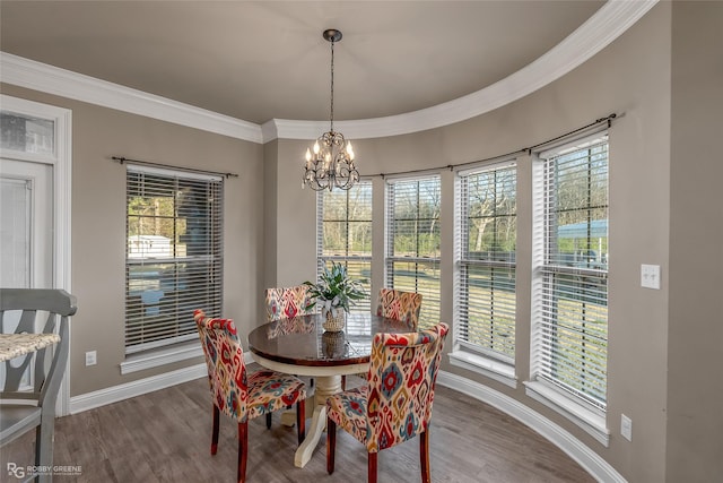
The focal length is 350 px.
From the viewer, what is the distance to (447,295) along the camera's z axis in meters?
3.51

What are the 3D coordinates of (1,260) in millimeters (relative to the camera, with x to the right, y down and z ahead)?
(-2736, 146, 2668)

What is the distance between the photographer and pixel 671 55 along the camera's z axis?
67.1 inches

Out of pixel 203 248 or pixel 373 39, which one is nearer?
pixel 373 39

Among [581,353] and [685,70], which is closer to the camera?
[685,70]

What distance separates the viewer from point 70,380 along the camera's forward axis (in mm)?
2920

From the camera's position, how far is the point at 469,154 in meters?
3.30

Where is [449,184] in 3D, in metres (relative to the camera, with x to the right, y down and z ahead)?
(0.87, -0.56, 3.47)

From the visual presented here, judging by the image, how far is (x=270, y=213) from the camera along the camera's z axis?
4.14 metres

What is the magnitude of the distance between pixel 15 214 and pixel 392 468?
3355 millimetres

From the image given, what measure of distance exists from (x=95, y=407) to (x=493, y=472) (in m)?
3.22

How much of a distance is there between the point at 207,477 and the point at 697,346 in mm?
2737

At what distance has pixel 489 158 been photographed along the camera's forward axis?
10.3ft

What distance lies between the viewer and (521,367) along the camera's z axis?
9.44 feet

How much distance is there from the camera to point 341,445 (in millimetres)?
2469

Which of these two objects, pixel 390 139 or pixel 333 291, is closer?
pixel 333 291

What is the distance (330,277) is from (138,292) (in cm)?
210

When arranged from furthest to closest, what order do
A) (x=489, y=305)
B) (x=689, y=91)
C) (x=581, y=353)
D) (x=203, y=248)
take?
(x=203, y=248) > (x=489, y=305) > (x=581, y=353) > (x=689, y=91)

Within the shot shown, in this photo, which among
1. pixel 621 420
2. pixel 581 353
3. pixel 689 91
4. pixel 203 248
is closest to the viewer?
pixel 689 91

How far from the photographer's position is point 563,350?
258 centimetres

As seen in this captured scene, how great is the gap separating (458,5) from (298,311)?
107 inches

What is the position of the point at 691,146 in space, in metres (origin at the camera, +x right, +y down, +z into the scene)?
(1.57, -0.45, 1.67)

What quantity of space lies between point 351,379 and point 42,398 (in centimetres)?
243
